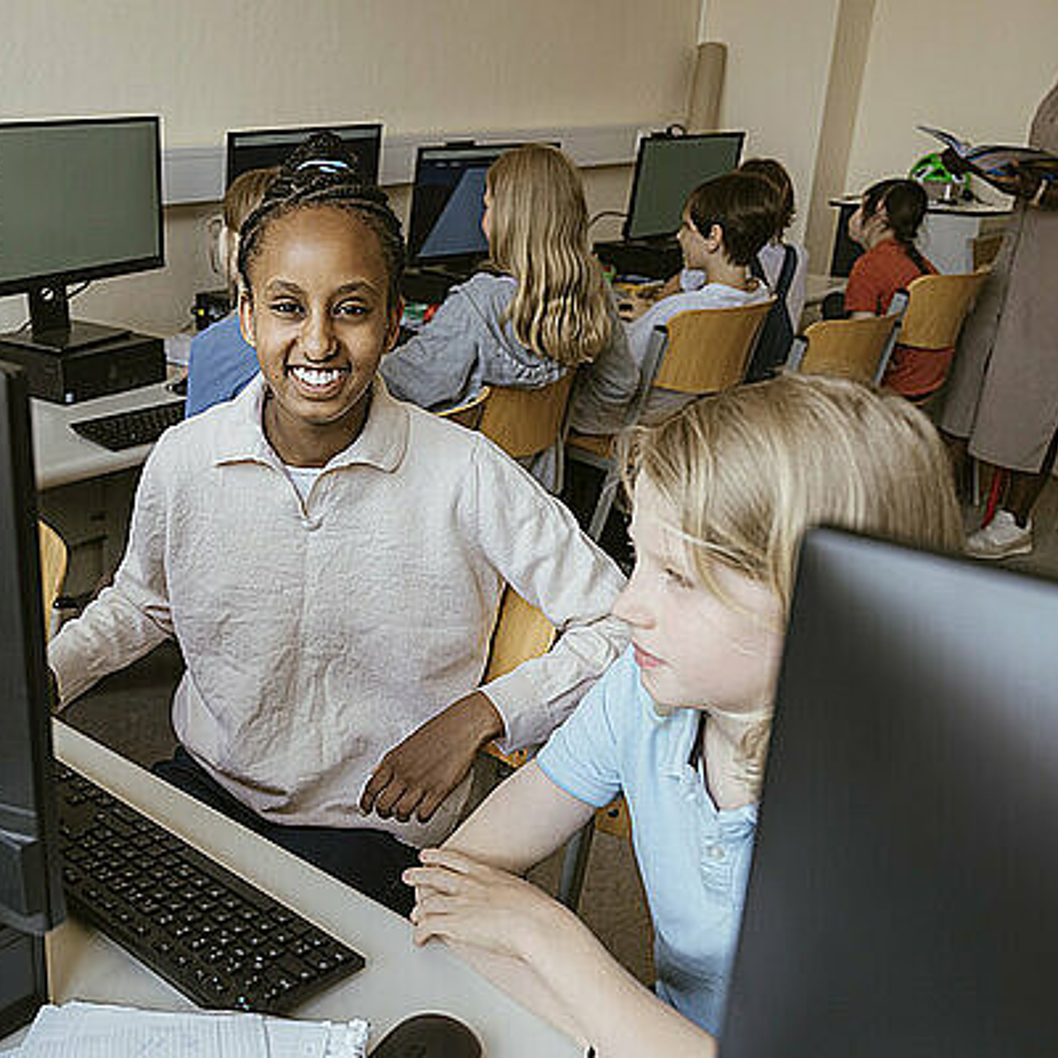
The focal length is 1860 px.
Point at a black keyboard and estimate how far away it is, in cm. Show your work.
Position in the image: (186, 911)
Endpoints: (59, 823), (316, 993)
Size in pixels = √((316 - 59)² + (993 - 823)²) = 308 px
Actual size ≈ 27.3 cm
Depth = focal length × actual size / size in pixels = 1860 × 27.3 / 308 = 164.9 cm
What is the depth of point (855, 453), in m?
1.49
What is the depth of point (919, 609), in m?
1.07
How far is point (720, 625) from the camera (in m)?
1.56
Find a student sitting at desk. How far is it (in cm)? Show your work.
Position in the image: (339, 562)
Endpoints: (302, 149), (371, 895)
Size in pixels = √((371 - 302)² + (895 - 149)²) = 749 px
Actual size ≈ 86.3 cm
Depth = focal length × actual size / size in pixels = 1860 × 86.3 / 749 = 214.3 cm
